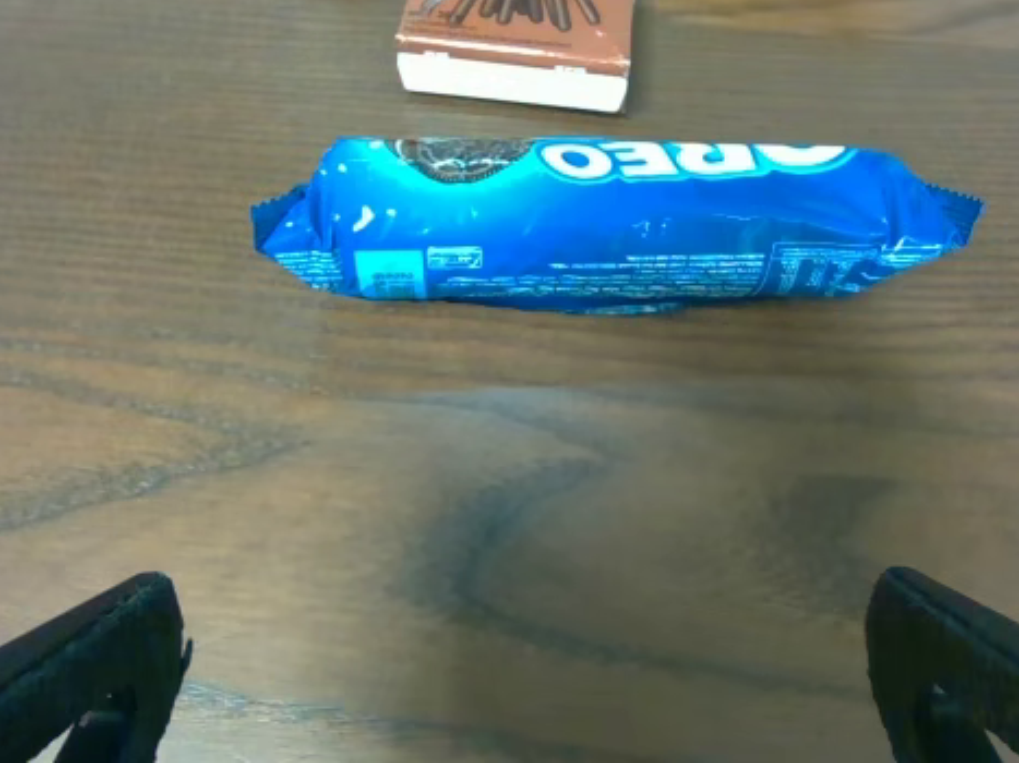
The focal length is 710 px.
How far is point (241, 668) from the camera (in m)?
0.162
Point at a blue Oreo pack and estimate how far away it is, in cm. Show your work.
Location: (555, 225)
Opposite edges: (256, 225), (972, 225)
Apparent size = 972 - 256 = 716 px
Real size ≈ 17.4 cm
Distance = focal length · real size / apparent size = 710 · 17.4 / 716 = 17.3 cm
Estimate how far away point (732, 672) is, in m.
0.167
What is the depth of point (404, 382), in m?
0.195
